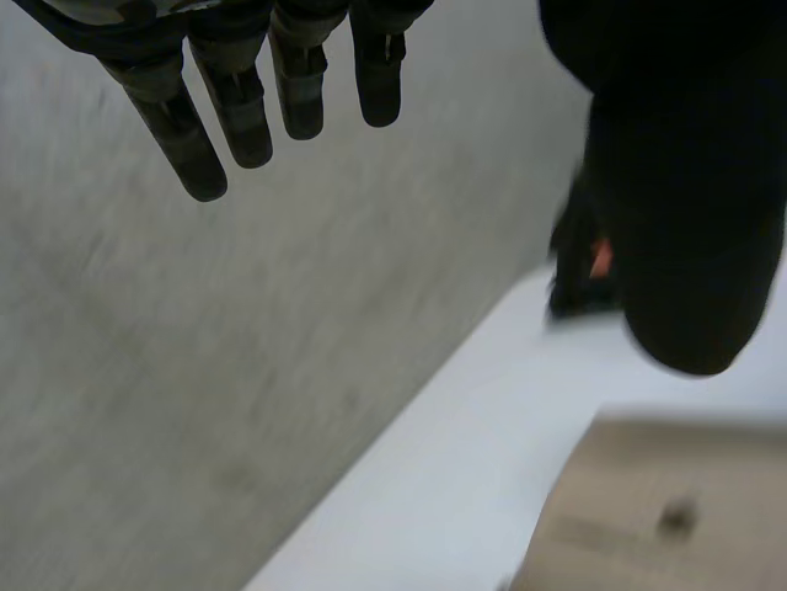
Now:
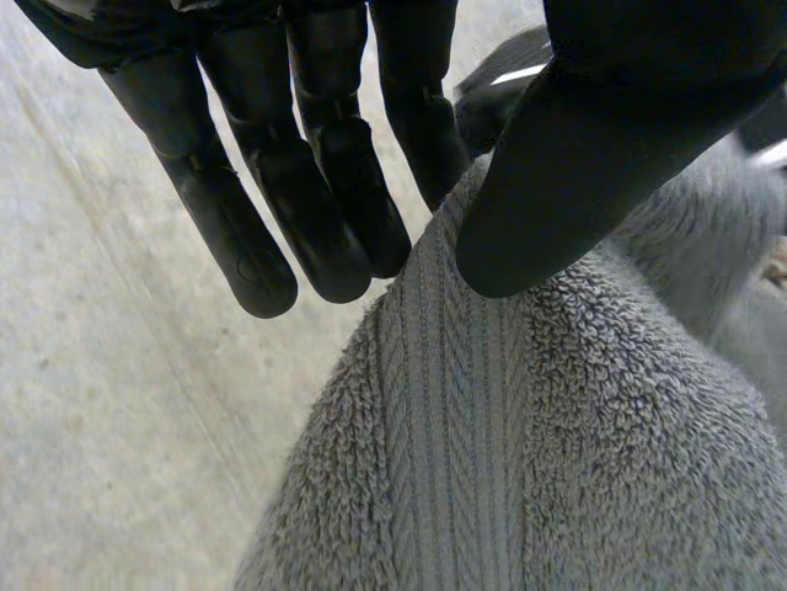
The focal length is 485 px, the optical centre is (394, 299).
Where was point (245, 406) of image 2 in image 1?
[135, 331]
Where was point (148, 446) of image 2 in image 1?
[5, 390]
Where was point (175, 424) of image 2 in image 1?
[41, 359]
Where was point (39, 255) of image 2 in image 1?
out of view
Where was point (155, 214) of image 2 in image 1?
out of view
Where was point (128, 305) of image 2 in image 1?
out of view
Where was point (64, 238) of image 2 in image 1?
out of view
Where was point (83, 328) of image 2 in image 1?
out of view
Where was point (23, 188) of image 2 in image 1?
out of view
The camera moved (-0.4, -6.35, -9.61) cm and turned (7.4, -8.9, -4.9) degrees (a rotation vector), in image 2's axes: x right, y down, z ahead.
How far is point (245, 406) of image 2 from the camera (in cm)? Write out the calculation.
Same point in image 1: (135, 331)
Lens distortion: small
Corrected for the turn = (135, 331) rotated by (-7.4, 8.9, 4.9) degrees = (218, 372)
Shift in y = 372 - 406 = -34 px
Pixels from centre = 372 - 299 = 73 px
Depth = (focal length × move down - pixels from centre × move ahead) / shift = (485 × (-6.35) - 73 × (-9.61)) / (-34) = (-3079.75 - (-701.53)) / (-34) = -2378.22 / (-34) = 69.9 cm
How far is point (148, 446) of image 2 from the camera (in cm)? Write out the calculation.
Same point in image 1: (5, 390)
Lens distortion: small
Corrected for the turn = (5, 390) rotated by (-7.4, 8.9, 4.9) degrees = (100, 415)
Shift in x = 100 - 148 = -48 px
Pixels from centre = 100 - 394 = -294 px
Depth = (focal length × move right - pixels from centre × move ahead) / shift = (485 × (-0.4) - (-294) × (-9.61)) / (-48) = (-194 - 2825.34) / (-48) = -3019.34 / (-48) = 62.9 cm
